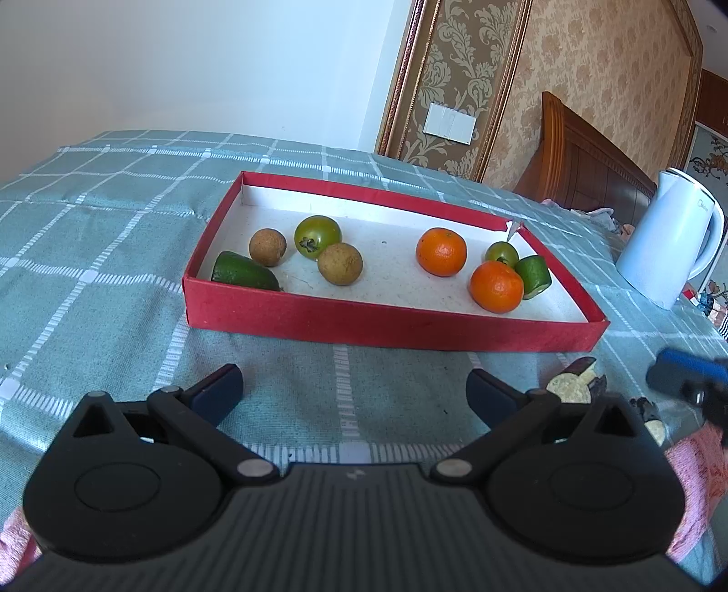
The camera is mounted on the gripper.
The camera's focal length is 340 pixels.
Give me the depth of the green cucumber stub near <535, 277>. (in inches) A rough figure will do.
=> 11 inches
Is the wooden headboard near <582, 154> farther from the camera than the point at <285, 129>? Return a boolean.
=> true
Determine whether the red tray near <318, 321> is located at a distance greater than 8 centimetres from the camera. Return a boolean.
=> true
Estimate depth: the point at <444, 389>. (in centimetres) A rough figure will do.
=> 18 centimetres
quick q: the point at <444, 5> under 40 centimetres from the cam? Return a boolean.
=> false
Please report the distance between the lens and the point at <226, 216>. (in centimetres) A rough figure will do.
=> 25 centimetres
